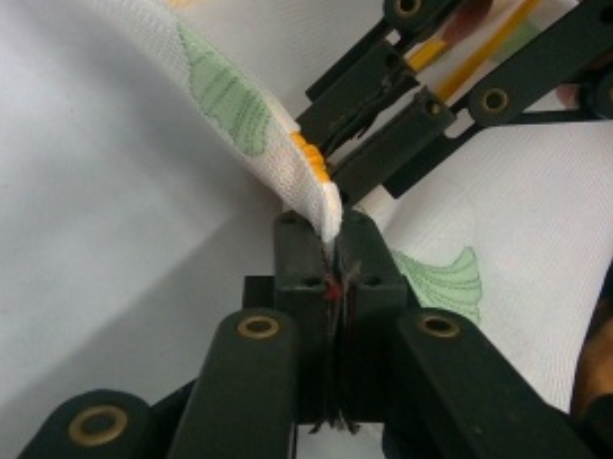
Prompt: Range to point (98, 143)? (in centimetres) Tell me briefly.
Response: Point (98, 143) sits about 12.5 cm away.

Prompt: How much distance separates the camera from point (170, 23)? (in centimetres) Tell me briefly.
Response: Around 10.2 cm.

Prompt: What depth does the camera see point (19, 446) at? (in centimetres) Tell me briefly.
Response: That's 9.4 cm.

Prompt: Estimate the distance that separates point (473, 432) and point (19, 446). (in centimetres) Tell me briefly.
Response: They're about 8.9 cm apart.

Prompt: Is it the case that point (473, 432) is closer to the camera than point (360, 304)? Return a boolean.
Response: True

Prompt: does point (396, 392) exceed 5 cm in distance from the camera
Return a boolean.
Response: True

